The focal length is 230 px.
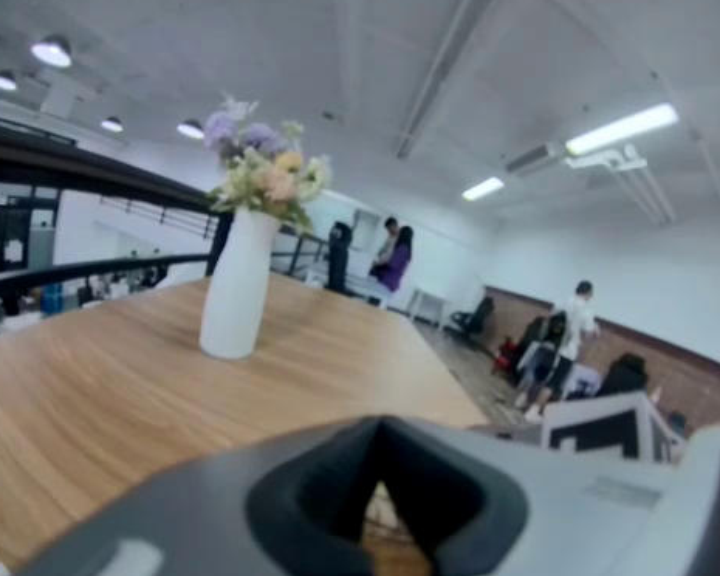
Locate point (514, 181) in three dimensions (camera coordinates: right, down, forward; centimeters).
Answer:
(274.4, -194.7, 348.9)

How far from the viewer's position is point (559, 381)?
1.997 metres

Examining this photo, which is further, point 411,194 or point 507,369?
point 411,194

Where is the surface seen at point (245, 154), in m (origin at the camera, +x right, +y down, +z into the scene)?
(-0.149, -0.174, 0.265)

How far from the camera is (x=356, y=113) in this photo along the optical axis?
3.624m

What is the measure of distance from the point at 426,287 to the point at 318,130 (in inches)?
164.12

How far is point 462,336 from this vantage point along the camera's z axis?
482.8 centimetres

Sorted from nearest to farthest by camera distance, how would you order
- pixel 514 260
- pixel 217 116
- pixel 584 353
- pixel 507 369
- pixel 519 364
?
pixel 217 116
pixel 584 353
pixel 519 364
pixel 507 369
pixel 514 260

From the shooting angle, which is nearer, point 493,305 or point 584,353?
point 584,353

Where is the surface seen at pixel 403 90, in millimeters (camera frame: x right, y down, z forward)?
(590, -2907, 2808)

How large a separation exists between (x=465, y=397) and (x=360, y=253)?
1.987 meters

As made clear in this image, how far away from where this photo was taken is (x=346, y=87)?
2.919 meters

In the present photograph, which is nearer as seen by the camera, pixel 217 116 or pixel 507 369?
pixel 217 116

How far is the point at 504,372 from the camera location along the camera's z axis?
10.665 ft

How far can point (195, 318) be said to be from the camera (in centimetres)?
41.4

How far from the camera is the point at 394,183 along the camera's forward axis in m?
4.840

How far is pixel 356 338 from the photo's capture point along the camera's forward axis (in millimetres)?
641

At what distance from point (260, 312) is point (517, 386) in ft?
12.140

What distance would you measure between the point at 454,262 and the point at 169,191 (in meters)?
5.381

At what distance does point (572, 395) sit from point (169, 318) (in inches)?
132.52

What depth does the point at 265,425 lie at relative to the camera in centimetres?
24.1

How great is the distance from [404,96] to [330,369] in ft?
13.222

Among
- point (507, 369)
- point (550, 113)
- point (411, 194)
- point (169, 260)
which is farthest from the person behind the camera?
point (411, 194)
